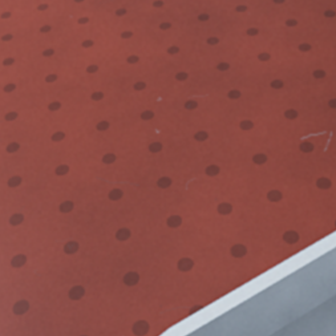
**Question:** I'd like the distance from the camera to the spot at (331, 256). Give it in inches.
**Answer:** 9.3

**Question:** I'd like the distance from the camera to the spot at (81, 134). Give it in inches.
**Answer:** 13.6

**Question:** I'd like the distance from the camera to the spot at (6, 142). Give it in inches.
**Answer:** 13.8

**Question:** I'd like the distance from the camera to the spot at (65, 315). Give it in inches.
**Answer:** 11.0

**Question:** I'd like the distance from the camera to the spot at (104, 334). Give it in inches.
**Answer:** 10.6

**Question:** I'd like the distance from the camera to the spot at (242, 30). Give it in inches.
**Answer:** 15.1

